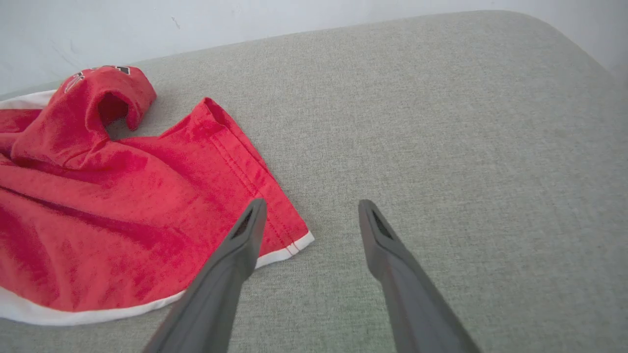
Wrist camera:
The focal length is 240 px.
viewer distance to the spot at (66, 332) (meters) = 0.144
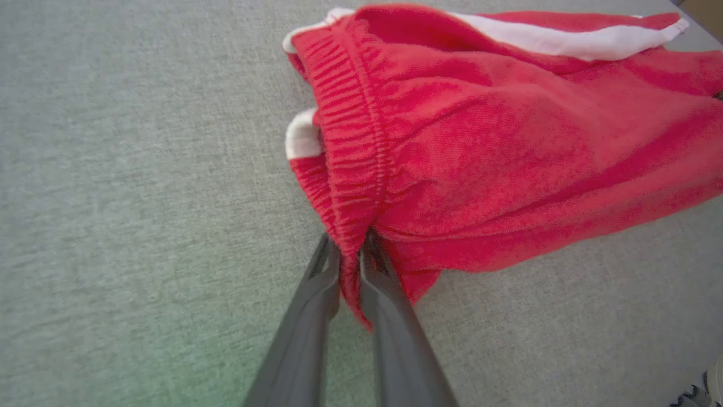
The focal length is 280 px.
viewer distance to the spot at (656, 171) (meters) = 0.137
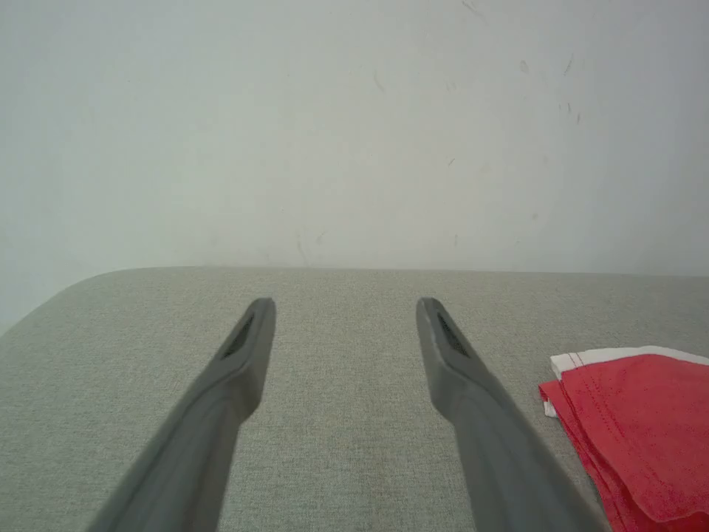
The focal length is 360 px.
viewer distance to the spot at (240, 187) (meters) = 0.569
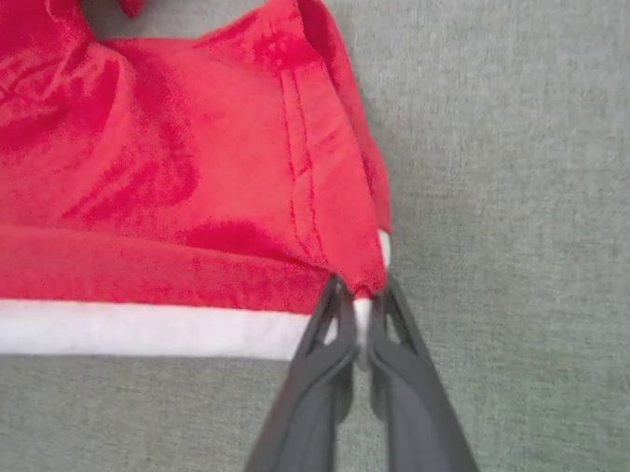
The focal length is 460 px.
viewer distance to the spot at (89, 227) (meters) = 0.167
